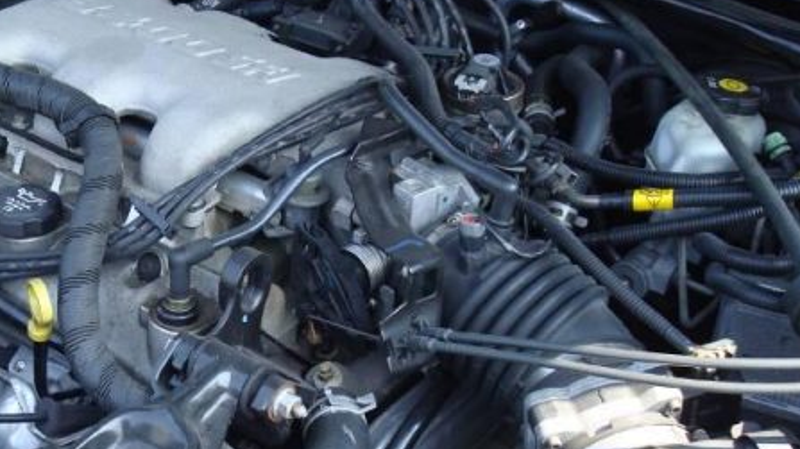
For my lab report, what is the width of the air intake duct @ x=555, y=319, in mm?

approx. 119 millimetres

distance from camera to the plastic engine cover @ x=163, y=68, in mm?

approx. 1605 millimetres

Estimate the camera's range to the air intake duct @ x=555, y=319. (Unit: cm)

approx. 147.1 centimetres

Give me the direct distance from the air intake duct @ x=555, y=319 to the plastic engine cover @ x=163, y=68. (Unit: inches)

approx. 15.1 inches

